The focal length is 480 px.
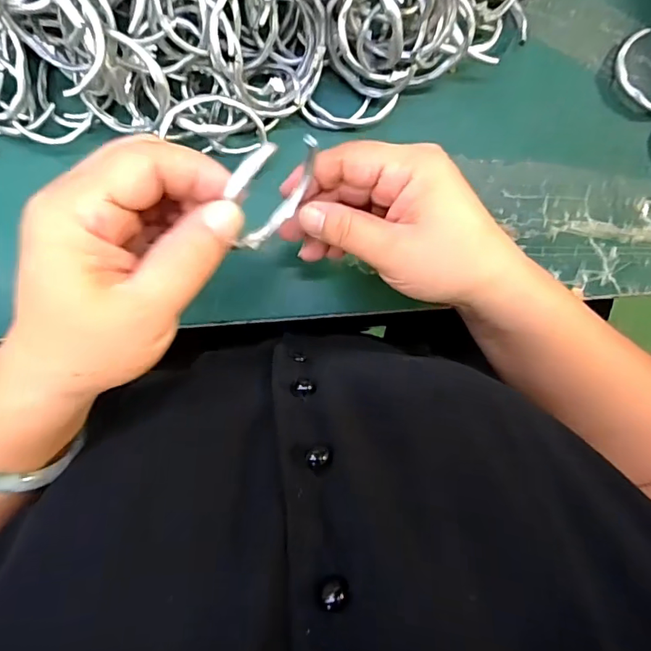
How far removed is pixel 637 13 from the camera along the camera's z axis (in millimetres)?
345

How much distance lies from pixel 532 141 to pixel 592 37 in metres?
0.08

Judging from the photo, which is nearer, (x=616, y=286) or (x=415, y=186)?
(x=415, y=186)

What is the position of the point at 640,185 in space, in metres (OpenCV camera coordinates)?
(0.216, -0.095, 0.350)

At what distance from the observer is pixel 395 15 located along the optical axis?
0.890ft

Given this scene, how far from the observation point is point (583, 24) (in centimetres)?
34.5

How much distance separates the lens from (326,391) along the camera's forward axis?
0.721 ft

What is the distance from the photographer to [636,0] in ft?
1.13

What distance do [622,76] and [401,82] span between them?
0.16 metres

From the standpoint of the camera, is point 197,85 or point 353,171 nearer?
point 353,171

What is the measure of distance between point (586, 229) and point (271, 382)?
257mm

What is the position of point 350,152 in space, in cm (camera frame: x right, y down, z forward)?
(1.1, -8.3, 23.7)

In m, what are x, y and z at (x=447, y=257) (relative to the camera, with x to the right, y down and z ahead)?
(0.056, -0.031, 0.232)

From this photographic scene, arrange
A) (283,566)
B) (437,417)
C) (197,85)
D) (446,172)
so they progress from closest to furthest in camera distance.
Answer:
(283,566) → (437,417) → (446,172) → (197,85)

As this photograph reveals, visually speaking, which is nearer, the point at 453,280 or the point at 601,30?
the point at 453,280

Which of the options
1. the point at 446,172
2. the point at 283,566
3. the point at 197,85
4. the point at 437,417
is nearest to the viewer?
the point at 283,566

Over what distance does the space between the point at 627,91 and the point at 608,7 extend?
5.8 cm

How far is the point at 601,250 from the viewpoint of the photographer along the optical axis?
1.153 ft

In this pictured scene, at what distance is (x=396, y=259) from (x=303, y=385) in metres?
0.08

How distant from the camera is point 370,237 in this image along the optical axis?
0.24 metres

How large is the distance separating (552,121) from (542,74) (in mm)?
32

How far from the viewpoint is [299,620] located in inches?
6.03

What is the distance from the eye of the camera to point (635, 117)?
344 mm
